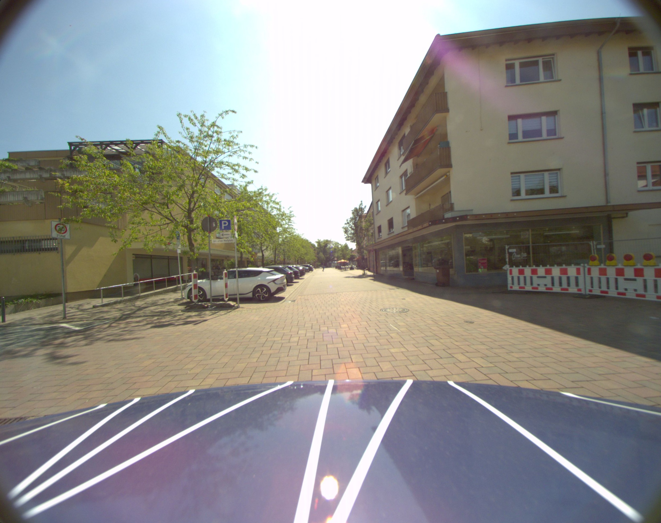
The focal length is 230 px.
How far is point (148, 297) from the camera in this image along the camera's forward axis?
13296 millimetres

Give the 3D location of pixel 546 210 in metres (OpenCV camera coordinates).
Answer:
(10.44, -2.61, 11.30)

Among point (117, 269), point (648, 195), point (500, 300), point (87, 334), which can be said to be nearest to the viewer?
point (87, 334)

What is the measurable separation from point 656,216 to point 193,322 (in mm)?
20569

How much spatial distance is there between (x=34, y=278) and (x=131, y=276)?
4.26m

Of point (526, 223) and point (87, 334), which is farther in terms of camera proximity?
point (526, 223)

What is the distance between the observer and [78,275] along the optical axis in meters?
12.3

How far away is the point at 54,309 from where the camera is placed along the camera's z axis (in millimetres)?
10904

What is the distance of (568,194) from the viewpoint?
36.8ft

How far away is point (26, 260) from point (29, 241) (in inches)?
37.3

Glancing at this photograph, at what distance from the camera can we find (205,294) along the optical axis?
10387mm

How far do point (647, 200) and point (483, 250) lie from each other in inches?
298

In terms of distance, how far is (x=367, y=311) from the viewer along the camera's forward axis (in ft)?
24.9

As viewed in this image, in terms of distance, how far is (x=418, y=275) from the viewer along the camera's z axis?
16391mm

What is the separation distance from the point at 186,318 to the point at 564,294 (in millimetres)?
13151

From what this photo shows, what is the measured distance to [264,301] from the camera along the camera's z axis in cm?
1054

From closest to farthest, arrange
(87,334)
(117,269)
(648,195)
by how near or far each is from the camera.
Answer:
(87,334) → (648,195) → (117,269)

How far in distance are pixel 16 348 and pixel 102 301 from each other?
8580 millimetres

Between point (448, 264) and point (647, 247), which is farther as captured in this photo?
point (448, 264)

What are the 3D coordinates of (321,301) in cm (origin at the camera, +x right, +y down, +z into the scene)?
(-48, 170, 1046)

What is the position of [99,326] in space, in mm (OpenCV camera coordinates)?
(-7486, 2000, 7481)

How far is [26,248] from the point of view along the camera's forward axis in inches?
461

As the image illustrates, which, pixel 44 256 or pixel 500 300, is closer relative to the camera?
pixel 500 300
